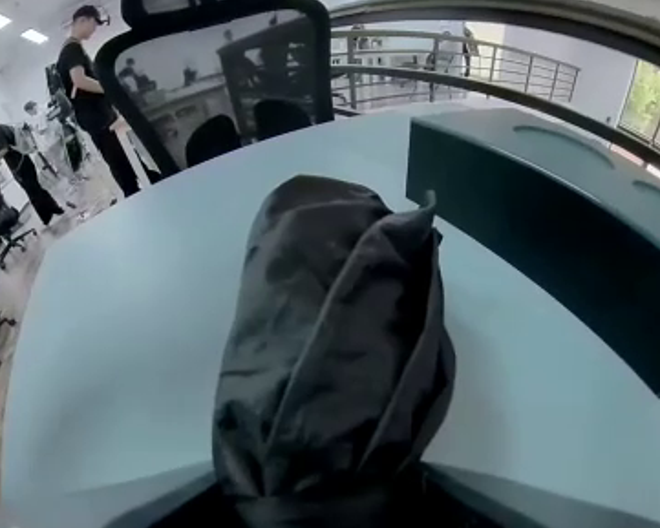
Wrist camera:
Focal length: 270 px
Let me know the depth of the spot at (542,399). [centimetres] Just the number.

10.3

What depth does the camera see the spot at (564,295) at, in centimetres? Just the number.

14.0

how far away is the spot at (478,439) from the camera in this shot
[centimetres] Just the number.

9.4

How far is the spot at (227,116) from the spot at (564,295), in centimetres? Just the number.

67.6

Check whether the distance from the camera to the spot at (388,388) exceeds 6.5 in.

nope

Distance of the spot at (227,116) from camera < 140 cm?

yep

